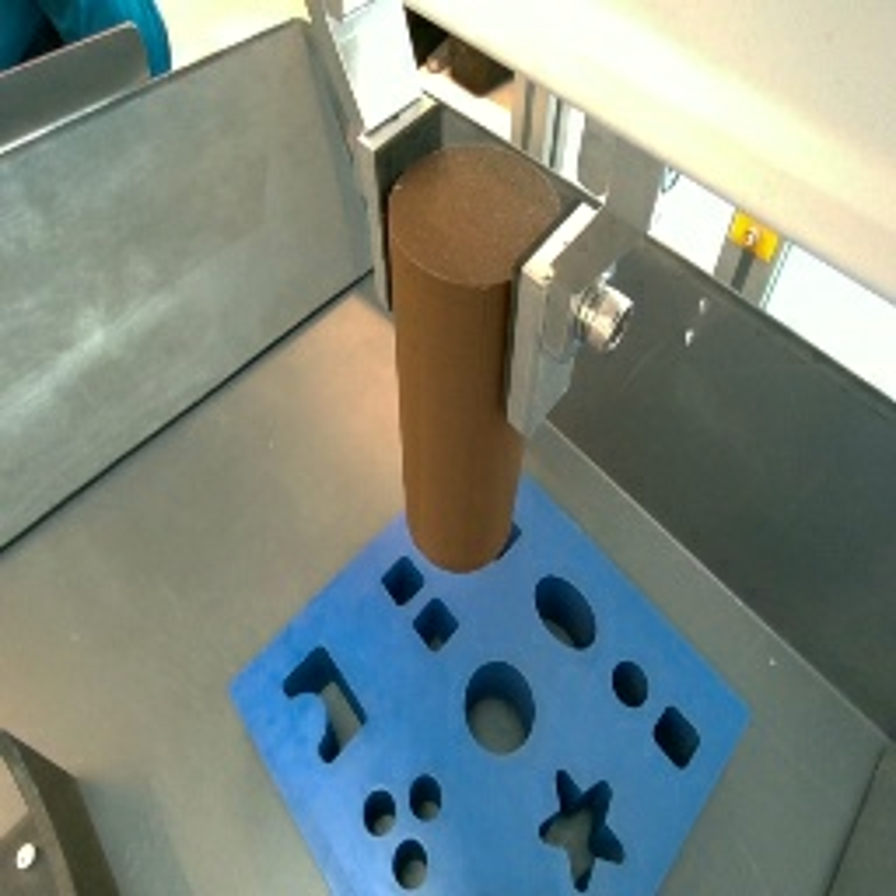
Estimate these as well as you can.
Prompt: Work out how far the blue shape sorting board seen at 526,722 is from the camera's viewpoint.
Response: Approx. 35.5cm.

